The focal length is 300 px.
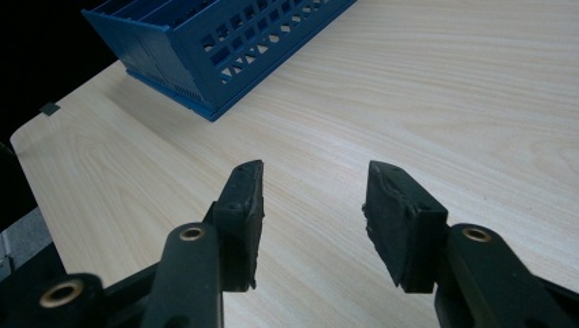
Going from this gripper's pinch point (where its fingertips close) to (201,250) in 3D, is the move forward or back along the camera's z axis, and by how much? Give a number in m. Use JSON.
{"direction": "back", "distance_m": 0.049}

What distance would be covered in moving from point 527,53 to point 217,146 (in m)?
0.264

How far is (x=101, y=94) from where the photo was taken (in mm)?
422

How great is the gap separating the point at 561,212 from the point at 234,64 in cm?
28.7

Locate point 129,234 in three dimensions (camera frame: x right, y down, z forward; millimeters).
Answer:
(-126, 56, 233)

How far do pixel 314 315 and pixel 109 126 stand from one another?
0.329m

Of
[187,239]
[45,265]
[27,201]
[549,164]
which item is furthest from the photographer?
[27,201]

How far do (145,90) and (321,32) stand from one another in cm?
23.8

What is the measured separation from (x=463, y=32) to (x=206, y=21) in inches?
9.13

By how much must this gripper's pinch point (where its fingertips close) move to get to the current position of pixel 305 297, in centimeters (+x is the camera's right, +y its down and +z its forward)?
(0.0, 6.7, 5.1)

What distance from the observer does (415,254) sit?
0.234 feet

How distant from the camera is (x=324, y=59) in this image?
1.021 feet

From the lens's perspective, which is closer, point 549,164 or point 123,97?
point 549,164

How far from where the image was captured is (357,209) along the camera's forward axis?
0.188 m

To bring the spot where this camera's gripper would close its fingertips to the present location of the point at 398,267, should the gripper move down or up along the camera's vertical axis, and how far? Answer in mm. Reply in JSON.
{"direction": "down", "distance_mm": 20}

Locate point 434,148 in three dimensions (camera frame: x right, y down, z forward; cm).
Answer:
(9.9, -1.0, 20.0)

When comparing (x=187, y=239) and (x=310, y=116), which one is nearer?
(x=187, y=239)

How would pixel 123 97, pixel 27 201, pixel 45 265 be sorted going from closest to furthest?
pixel 45 265, pixel 123 97, pixel 27 201

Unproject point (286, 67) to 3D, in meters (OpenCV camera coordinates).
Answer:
(-0.003, -0.104, 0.322)

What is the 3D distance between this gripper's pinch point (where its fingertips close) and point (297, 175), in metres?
0.109

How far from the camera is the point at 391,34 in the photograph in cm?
30.4

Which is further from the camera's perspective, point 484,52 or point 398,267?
point 484,52

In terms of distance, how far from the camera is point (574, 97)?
0.634ft

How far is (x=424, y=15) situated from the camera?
1.013ft

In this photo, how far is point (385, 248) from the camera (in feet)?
0.278

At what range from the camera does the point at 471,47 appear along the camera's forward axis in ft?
0.835

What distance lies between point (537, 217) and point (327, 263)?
0.113 meters
